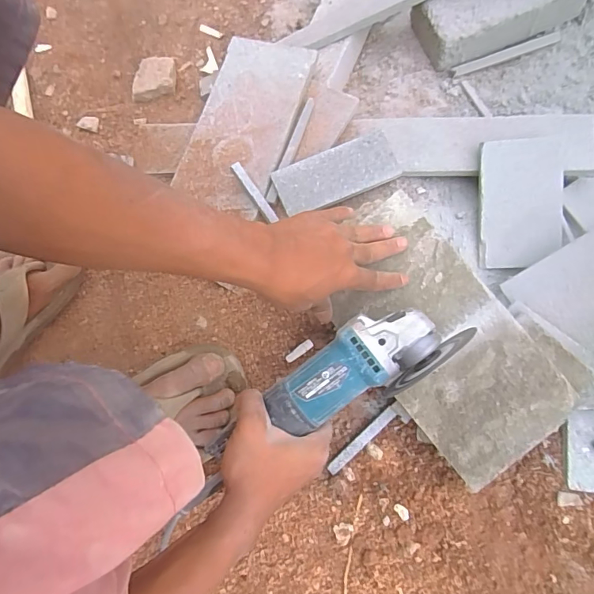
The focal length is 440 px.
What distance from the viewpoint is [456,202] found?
1.886 ft

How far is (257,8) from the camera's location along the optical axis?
0.698m

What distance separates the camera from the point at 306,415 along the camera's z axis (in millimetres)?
410

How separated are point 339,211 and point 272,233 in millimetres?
104

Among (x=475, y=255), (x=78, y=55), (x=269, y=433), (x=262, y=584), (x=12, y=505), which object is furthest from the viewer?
(x=78, y=55)

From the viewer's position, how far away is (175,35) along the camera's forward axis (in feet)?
2.275

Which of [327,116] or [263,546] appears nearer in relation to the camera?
[263,546]

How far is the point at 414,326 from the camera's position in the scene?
0.407 m

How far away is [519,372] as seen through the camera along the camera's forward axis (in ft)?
1.547

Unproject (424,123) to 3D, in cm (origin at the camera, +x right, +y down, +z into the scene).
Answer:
(16.4, -22.4, 56.9)

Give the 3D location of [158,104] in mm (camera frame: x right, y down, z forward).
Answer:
(-208, -288, 662)

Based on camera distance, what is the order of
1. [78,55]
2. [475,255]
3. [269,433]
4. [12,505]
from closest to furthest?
[12,505], [269,433], [475,255], [78,55]

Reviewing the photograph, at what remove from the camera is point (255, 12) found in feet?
2.287

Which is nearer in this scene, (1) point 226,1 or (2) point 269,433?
(2) point 269,433

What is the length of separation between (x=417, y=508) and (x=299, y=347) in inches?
8.84

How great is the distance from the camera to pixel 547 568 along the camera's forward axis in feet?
1.626

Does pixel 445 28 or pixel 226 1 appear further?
pixel 226 1

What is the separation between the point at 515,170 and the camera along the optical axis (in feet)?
1.718

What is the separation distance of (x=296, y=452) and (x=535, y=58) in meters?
0.616

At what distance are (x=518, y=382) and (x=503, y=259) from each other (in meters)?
0.157

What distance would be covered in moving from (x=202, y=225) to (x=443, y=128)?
380 mm

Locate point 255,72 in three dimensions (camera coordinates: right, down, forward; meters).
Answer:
(-0.056, -0.301, 0.590)

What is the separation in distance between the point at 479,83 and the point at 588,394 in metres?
0.428
